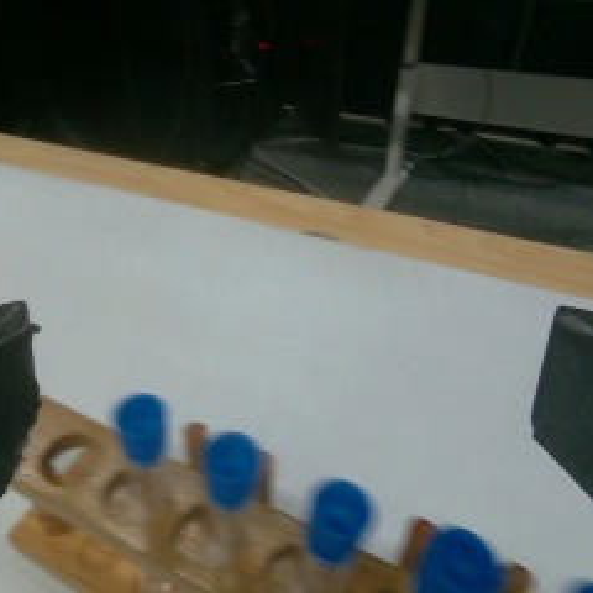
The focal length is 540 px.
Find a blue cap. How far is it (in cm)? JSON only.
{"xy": [339, 512], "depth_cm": 13.2}
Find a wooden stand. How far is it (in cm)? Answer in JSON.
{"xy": [58, 478], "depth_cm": 19.1}
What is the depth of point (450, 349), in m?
0.345
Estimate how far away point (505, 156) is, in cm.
191.0
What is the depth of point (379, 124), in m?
2.198
